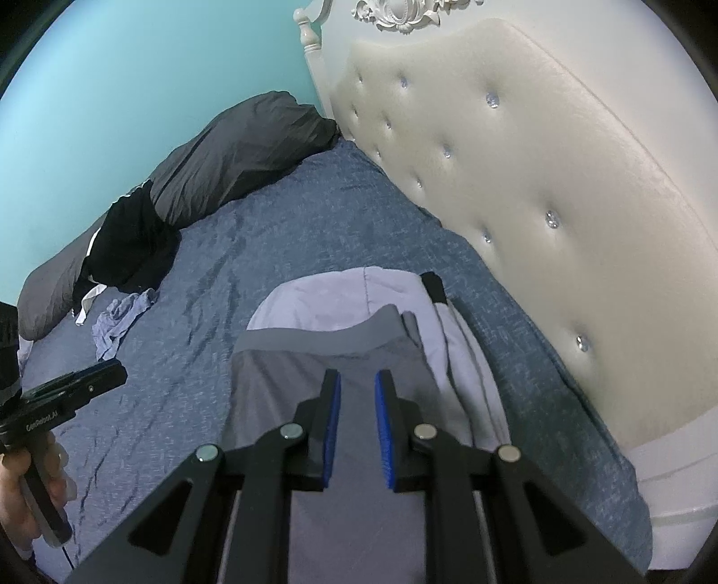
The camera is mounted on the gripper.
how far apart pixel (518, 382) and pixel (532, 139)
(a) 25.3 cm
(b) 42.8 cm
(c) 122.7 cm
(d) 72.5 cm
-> (a) 25.3 cm
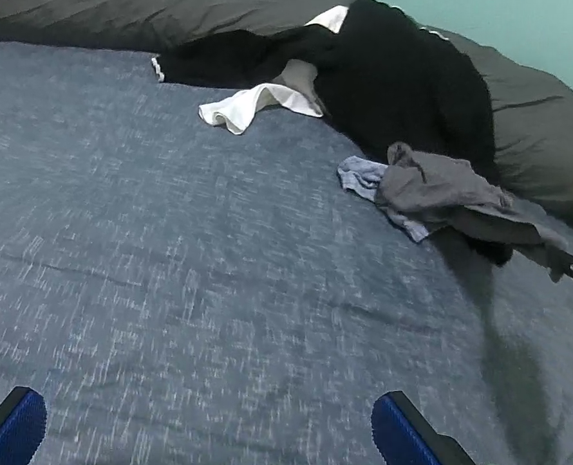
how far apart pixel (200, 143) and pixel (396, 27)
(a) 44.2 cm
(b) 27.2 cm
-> (a) 44.2 cm
